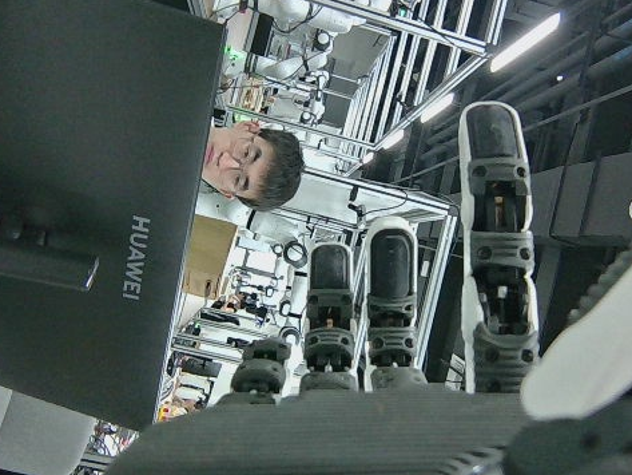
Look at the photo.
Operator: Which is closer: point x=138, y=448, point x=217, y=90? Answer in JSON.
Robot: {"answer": "point x=138, y=448"}
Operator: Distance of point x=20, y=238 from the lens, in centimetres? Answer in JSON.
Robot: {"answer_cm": 68.9}
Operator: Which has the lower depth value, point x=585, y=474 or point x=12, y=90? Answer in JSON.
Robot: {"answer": "point x=585, y=474"}
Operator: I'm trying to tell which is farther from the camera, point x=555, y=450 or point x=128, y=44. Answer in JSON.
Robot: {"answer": "point x=128, y=44"}
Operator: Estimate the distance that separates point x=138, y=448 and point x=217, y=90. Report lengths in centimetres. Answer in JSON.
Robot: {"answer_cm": 53.3}
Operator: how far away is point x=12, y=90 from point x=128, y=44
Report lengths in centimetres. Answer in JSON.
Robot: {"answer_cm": 13.4}
